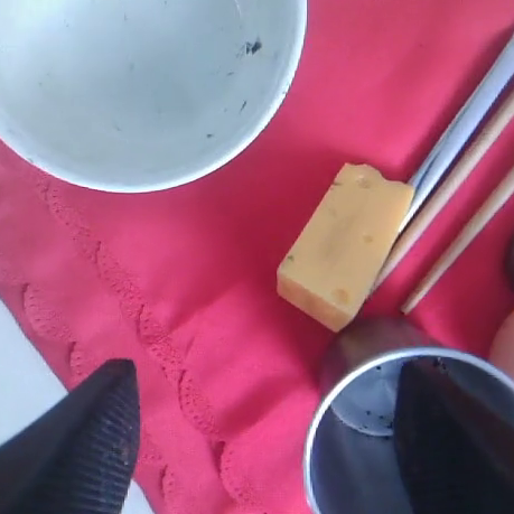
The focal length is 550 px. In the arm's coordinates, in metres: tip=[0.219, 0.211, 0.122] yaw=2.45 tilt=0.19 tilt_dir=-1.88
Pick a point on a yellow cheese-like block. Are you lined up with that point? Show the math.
Yellow cheese-like block: at (328, 272)
Where the gripper would land: (283, 288)
Offset right in the image ≈ 0.017 m
Offset up in the image ≈ 0.008 m
Image right, in the arm's axes = (cos(yaw), sin(yaw)) = (cos(2.45), sin(2.45)) = (-0.770, 0.638)
Image up, in the arm's axes = (-sin(yaw), cos(yaw)) = (-0.638, -0.770)
Move = offset right · image right + offset up · image up = 0.017 · (-0.770, 0.638) + 0.008 · (-0.638, -0.770) = (-0.018, 0.005) m
New position = tip + move = (0.219, 0.211) + (-0.018, 0.005) = (0.201, 0.216) m
Length of the move = √((-0.018)² + 0.005²) = 0.019 m
Lined up (within 0.02 m)? 0.019 < 0.02, so yes
